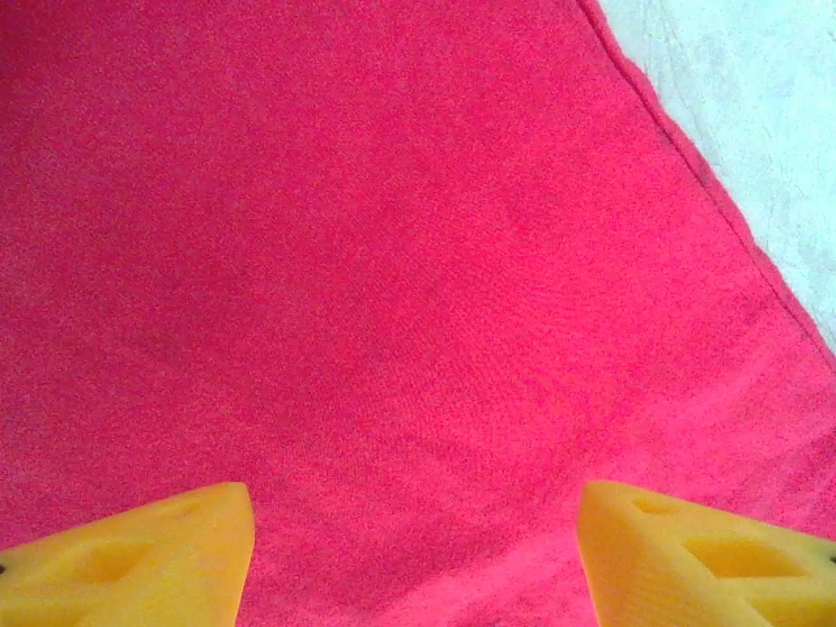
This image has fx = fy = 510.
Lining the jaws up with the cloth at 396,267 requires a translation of 0.2 inches left and 1.1 inches up.
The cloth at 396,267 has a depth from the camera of 5.0 inches.
